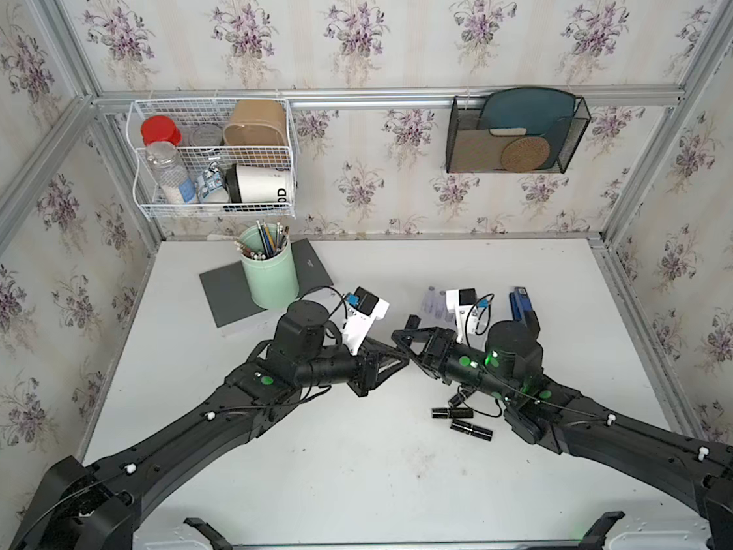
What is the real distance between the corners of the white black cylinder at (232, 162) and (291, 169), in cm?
11.6
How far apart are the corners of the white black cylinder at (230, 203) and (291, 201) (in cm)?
11.9
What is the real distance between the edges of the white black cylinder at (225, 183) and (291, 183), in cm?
12.8
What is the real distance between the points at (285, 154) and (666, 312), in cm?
90.7
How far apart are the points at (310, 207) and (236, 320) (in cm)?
36.4
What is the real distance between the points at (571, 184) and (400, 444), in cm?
74.4
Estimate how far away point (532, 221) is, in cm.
125.3
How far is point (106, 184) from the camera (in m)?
1.07
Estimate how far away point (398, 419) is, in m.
0.92
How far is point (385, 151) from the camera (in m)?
1.10
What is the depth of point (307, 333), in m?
0.61
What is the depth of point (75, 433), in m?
0.94
